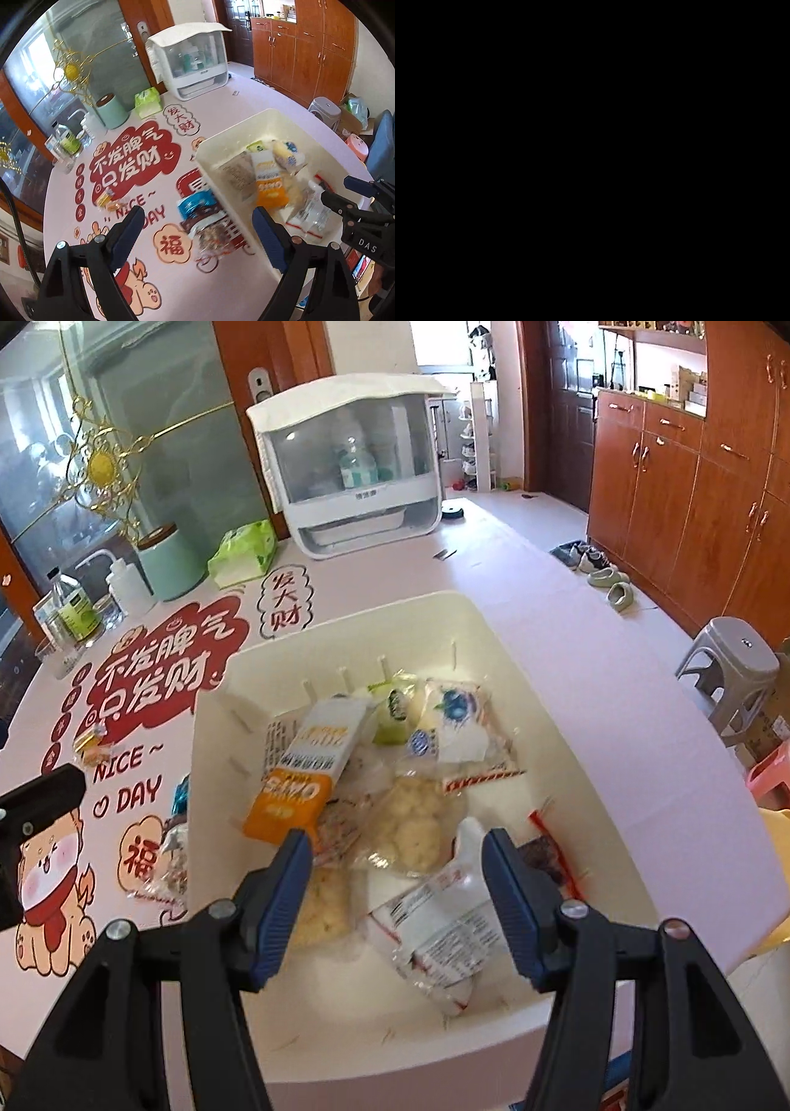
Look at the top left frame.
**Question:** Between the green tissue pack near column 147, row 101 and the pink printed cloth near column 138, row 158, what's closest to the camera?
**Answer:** I'd say the pink printed cloth.

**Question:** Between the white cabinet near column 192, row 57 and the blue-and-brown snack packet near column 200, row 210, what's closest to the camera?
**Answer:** I'd say the blue-and-brown snack packet.

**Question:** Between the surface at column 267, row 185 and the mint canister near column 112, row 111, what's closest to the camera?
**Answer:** I'd say the surface at column 267, row 185.

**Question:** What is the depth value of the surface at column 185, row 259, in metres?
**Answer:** About 0.258 metres.

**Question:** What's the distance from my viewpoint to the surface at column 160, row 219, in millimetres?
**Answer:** Around 316 millimetres.

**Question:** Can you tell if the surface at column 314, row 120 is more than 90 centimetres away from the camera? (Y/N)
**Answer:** N

